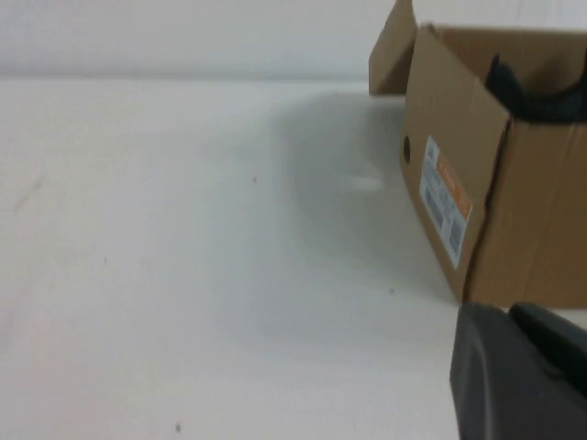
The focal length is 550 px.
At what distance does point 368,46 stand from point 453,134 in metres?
0.39

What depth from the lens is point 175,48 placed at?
71.3 cm

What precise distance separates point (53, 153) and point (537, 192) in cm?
42.5

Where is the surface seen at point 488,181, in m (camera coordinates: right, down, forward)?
(0.116, -0.029, 0.326)

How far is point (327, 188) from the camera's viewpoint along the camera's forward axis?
1.640ft

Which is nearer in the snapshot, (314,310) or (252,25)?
(314,310)

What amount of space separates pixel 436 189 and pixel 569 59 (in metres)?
0.20

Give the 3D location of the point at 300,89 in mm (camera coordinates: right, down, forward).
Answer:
(13, -185, 722)

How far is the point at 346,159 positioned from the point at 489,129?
234 mm

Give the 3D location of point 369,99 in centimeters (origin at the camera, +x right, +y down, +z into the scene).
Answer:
(9.9, -16.7, 70.1)

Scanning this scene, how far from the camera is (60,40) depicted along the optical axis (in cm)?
69.5

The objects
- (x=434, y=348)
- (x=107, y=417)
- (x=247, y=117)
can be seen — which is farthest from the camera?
(x=247, y=117)

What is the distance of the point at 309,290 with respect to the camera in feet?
1.24

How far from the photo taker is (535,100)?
473mm

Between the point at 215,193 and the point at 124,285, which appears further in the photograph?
the point at 215,193

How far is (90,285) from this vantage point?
1.226 feet

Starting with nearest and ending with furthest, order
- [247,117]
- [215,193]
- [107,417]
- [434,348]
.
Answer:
[107,417], [434,348], [215,193], [247,117]

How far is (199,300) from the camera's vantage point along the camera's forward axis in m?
0.36

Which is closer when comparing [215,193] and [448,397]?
[448,397]

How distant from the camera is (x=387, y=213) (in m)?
0.47

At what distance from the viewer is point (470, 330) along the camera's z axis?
9.9cm

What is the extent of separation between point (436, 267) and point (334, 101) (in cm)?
34.5

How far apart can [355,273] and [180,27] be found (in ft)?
1.49
